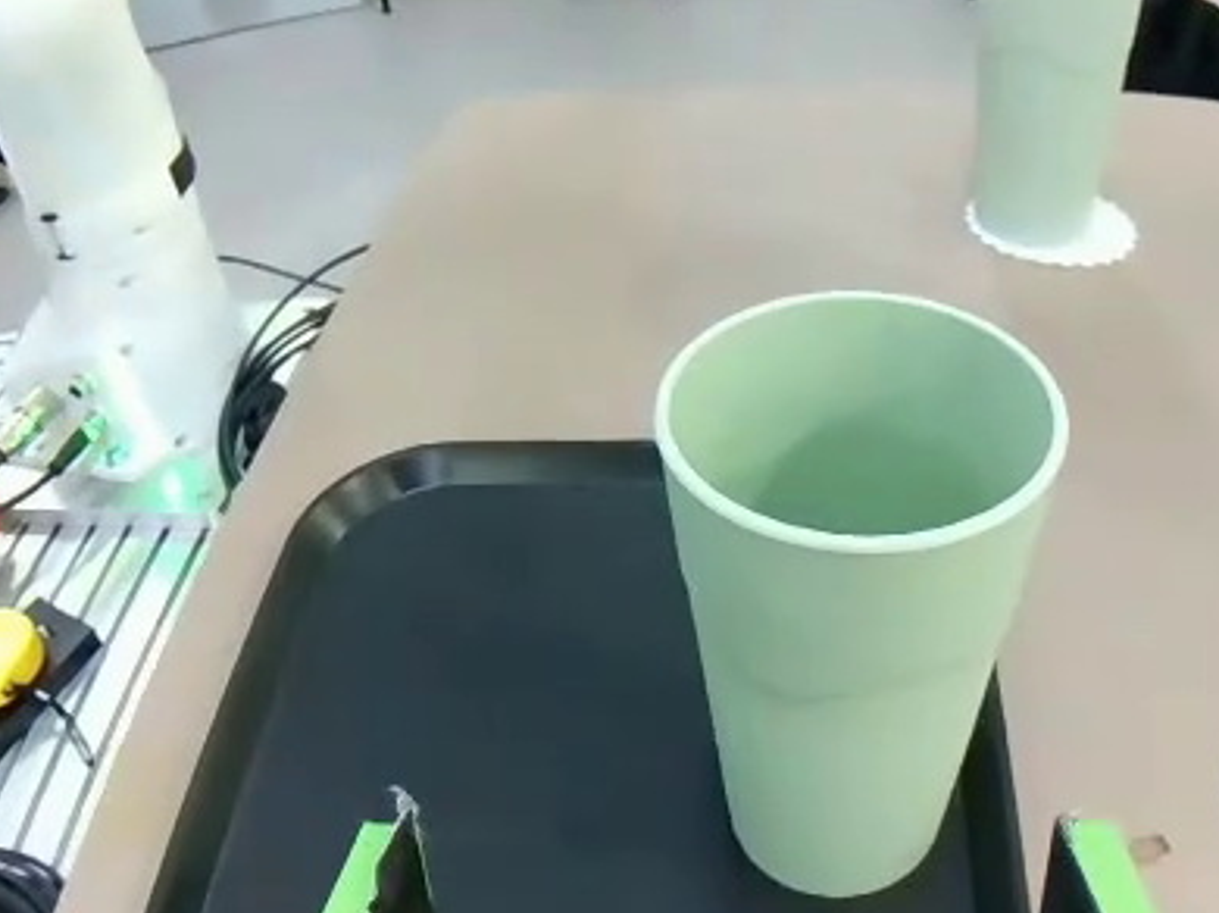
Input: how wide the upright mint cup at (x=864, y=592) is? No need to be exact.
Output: 7 cm
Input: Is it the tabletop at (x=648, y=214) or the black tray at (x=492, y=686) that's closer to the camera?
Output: the black tray
